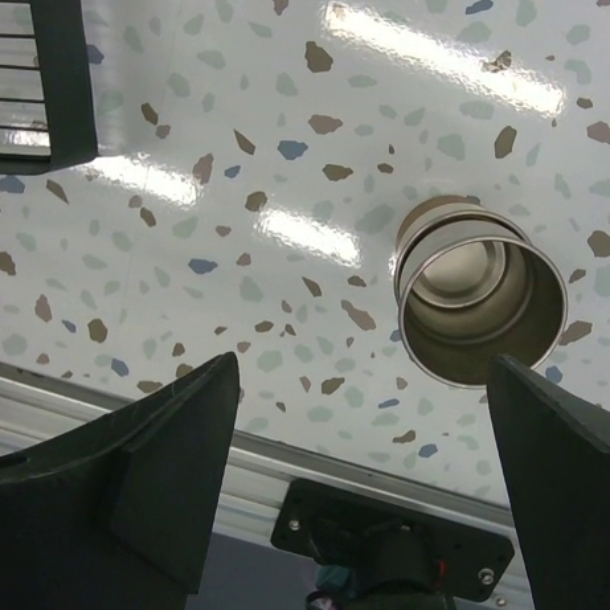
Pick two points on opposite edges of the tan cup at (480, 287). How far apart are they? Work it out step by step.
True size ~ 9.3 cm
Endpoints: (480, 207), (480, 387)
Apparent size = 387 - 207 = 180 px
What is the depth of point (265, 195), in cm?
34.6
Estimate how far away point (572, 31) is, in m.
0.310
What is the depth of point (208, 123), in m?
0.330
